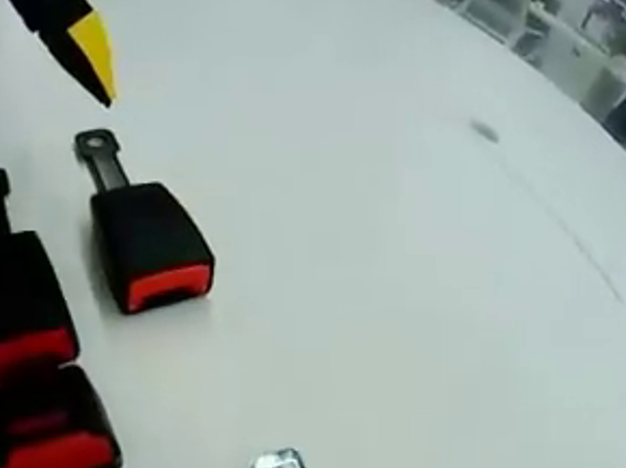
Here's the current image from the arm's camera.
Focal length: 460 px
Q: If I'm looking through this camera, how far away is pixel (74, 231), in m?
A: It's roughly 0.241m from the lens.
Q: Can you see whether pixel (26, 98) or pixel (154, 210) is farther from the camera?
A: Pixel (26, 98), I'd say.
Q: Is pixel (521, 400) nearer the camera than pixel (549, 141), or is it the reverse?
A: Pixel (521, 400) sits closer.
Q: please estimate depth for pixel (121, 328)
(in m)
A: I'd estimate 0.209m.
